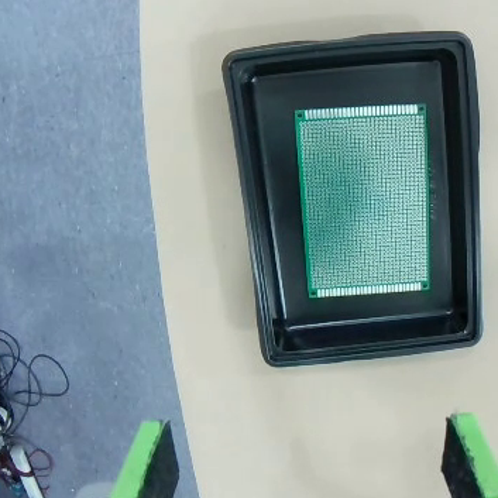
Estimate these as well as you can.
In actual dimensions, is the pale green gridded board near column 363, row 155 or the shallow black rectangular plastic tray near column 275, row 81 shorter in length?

the pale green gridded board

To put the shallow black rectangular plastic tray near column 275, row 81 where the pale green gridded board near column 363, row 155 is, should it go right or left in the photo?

right

